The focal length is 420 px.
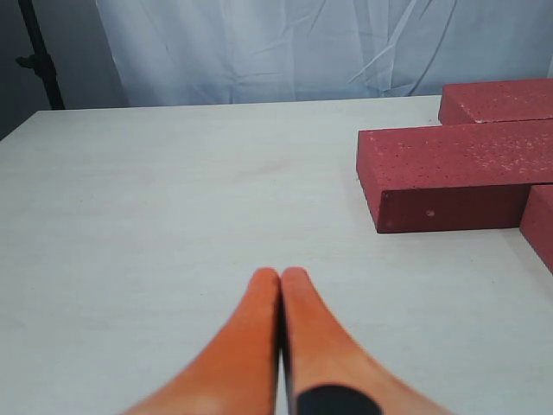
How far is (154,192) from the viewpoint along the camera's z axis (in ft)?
1.58

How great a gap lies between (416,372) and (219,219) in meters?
0.23

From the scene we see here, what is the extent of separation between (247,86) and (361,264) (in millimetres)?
424

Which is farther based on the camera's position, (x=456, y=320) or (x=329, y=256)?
(x=329, y=256)

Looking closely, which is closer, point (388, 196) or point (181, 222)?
point (388, 196)

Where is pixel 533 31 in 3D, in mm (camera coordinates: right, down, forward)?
(394, -239, 655)

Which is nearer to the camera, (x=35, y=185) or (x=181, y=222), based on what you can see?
(x=181, y=222)

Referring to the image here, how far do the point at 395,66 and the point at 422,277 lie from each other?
43.0 centimetres

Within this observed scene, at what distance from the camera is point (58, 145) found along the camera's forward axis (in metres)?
0.59

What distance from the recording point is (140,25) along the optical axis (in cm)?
65.3

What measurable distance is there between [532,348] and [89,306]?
0.33m

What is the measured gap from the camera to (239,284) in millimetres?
356

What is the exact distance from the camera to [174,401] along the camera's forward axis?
2.39 inches

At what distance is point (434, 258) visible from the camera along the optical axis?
369 mm

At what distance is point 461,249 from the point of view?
0.38m

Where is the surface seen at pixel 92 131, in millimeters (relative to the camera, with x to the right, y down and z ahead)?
(-267, -83, 626)

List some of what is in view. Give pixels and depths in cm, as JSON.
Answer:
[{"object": "dark stand", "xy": [34, 60], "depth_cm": 67.6}]

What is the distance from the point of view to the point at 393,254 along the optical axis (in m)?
0.38
